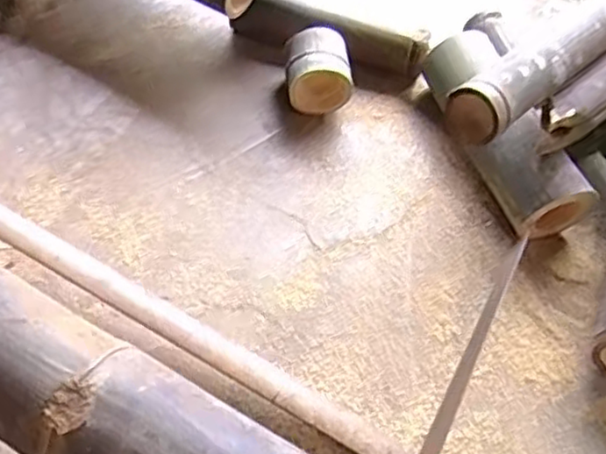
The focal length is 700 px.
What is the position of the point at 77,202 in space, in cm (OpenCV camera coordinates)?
(-23.4, -2.5, 71.6)

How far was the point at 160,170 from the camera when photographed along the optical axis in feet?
2.463

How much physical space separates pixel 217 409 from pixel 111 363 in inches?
2.34

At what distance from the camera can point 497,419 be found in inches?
25.11

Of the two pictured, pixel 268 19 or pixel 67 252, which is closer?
pixel 67 252

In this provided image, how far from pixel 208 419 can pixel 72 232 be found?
413mm

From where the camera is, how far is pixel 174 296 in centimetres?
67.1

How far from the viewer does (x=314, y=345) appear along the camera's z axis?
0.661 meters

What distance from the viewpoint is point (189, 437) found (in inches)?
13.02

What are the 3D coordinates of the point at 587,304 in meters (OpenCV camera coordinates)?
(0.285, 0.078, 0.717)

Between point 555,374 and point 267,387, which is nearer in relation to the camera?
point 267,387

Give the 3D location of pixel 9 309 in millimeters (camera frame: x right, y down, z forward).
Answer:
(-157, 44, 367)

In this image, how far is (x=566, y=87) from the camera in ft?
2.274

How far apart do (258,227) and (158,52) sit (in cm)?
28.5

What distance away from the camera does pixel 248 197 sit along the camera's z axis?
74.6 cm

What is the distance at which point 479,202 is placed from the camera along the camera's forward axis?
0.771 meters

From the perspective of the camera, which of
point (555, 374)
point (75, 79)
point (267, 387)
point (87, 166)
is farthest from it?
point (75, 79)

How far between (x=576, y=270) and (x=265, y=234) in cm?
32.2

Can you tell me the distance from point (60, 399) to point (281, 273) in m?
0.368

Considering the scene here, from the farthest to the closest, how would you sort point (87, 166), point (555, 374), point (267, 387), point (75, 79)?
point (75, 79), point (87, 166), point (555, 374), point (267, 387)

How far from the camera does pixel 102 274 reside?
63.4cm

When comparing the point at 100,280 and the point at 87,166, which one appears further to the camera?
the point at 87,166

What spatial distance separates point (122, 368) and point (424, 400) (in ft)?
1.190
